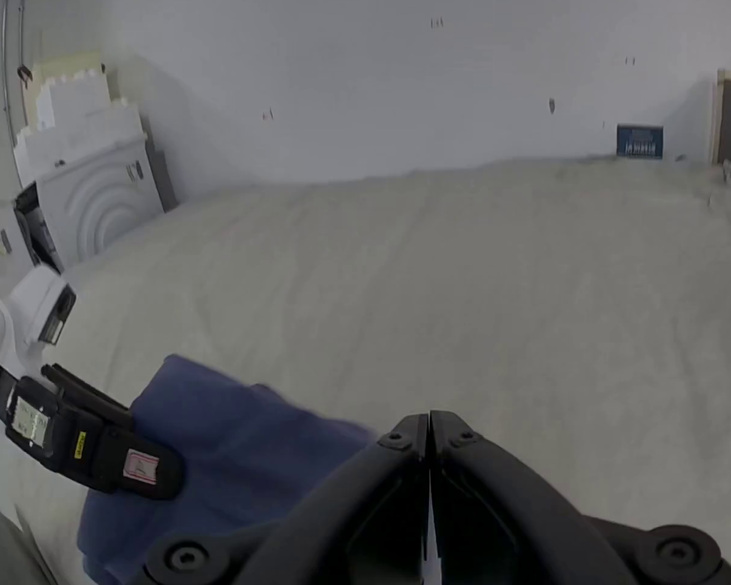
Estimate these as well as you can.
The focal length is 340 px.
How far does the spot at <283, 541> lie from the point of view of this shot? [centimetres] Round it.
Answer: That's 5 cm.
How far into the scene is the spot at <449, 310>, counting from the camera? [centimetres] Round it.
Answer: The camera is 39 cm from the spot at <449, 310>.
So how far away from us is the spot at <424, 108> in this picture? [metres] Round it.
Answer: I'd estimate 0.98 m.
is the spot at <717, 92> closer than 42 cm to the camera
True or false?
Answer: False
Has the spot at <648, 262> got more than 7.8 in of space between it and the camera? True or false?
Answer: True
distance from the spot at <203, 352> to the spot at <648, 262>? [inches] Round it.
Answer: Around 24 in.
